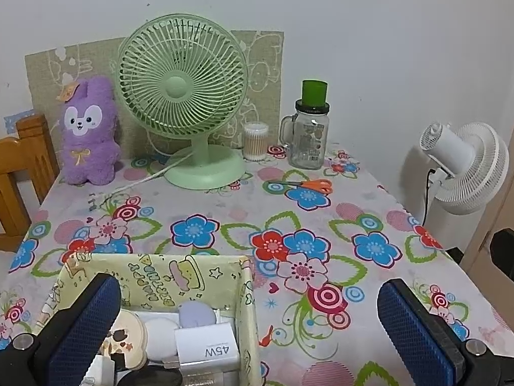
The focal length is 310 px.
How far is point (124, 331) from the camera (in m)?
0.289
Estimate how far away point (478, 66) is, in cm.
78.2
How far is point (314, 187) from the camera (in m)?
0.608
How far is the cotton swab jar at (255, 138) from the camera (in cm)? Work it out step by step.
Physical size ≈ 8.7 cm
Edges: (255, 123), (255, 161)
Size in pixels = 161 − 123 = 38 px
Distance from the camera = focal length × physical size ÷ size in pixels = 310 × 8.7 ÷ 38 = 71.0 cm
